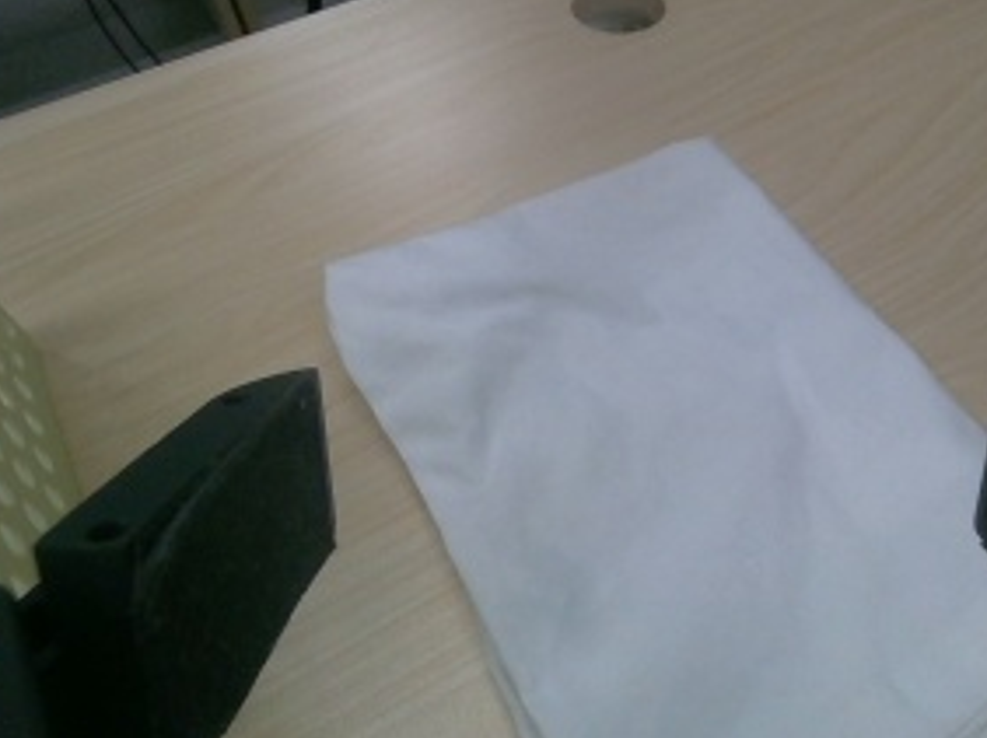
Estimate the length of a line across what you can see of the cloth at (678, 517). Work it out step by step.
Physical size ≈ 16.5 cm
Edges: (481, 611), (947, 391)
Size in the image = sqrt((947 - 481)^2 + (611 - 391)^2) = 515 px
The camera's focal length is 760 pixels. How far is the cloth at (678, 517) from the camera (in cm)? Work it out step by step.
Distance from the camera = focal length * physical size / size in the image = 760 * 16.5 / 515 = 24.3 cm
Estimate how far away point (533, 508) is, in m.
0.227
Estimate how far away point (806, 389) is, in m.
0.255
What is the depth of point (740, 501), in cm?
23.1
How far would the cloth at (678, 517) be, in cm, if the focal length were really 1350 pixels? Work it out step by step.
Distance from the camera = focal length * physical size / size in the image = 1350 * 16.5 / 515 = 43.3 cm
